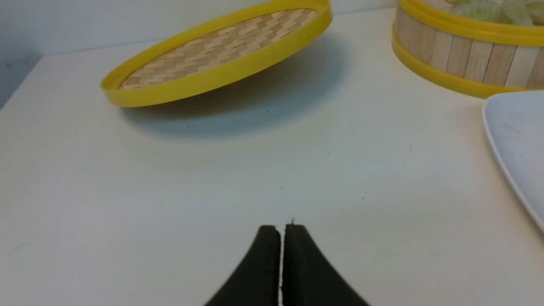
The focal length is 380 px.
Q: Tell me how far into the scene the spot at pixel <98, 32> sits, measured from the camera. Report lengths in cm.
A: 55.8 cm
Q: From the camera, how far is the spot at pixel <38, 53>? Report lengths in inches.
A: 22.7 in
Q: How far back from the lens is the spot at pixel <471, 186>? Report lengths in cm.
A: 30.1 cm
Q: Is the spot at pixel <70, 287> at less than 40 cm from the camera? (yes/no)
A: yes
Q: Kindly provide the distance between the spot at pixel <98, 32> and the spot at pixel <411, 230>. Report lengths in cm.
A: 50.8 cm
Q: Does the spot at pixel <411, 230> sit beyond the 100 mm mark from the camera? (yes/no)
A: yes
